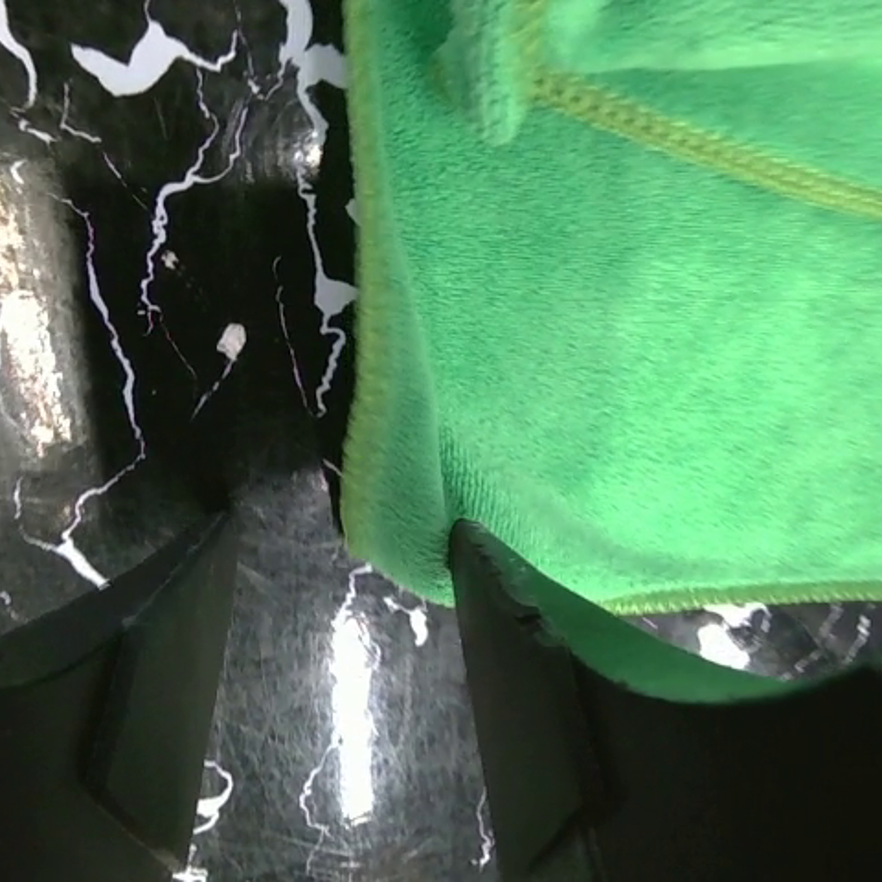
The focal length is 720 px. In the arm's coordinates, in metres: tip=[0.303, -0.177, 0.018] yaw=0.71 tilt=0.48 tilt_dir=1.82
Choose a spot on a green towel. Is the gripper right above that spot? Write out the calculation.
Green towel: pixel (649, 215)
Going straight down, the gripper lands at: (336, 525)
Offset right in the image ≈ 0.060 m
Offset up in the image ≈ 0.064 m
Image right, in the arm's axes = (cos(yaw), sin(yaw)) = (cos(0.71), sin(0.71)) = (0.758, 0.652)
Image up, in the arm's axes = (-sin(yaw), cos(yaw)) = (-0.652, 0.758)
Move = offset right × image right + offset up × image up = 0.060 × (0.758, 0.652) + 0.064 × (-0.652, 0.758) = (0.004, 0.088) m
New position = tip + move = (0.303, -0.177) + (0.004, 0.088) = (0.307, -0.089) m
Length of the move = √(0.004² + 0.088²) = 0.088 m
Lined up (within 0.02 m)? 0.088 ≥ 0.02, so no
